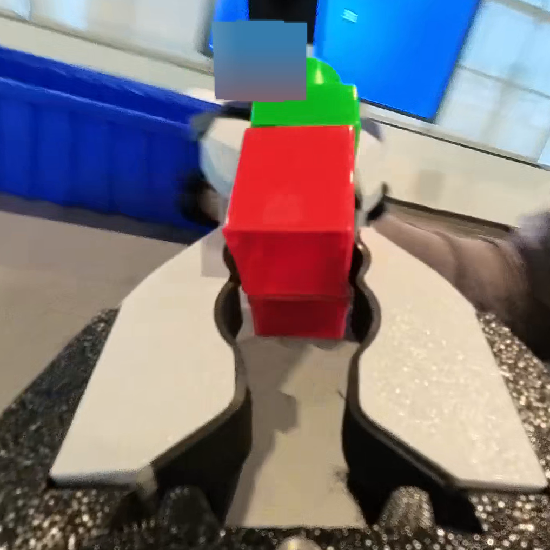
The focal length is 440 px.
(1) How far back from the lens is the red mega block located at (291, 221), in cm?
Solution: 10.3 centimetres
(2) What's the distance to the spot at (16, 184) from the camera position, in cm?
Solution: 40.6 centimetres
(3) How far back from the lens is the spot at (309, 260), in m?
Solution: 0.110 metres
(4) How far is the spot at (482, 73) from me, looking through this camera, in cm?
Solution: 421.6 centimetres
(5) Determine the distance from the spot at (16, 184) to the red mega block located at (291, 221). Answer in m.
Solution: 0.391 metres
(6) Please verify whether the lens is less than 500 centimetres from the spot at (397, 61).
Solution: yes
